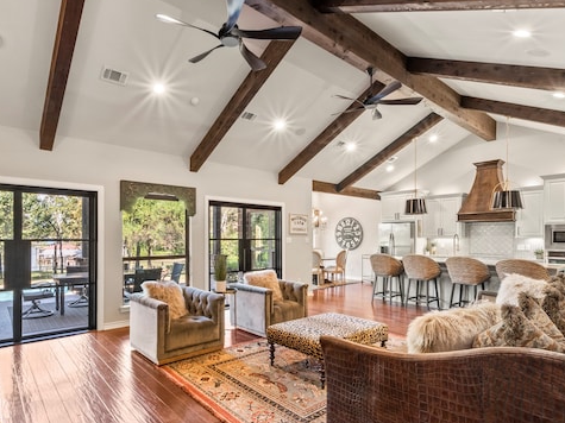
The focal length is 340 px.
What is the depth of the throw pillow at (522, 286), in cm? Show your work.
Endpoints: (498, 289), (546, 289)
True span ≈ 35.8 cm
Span in pixels = 546 - 498 = 48 px
Distance = focal length × true span / span in pixels = 340 × 35.8 / 48 = 253.6 cm
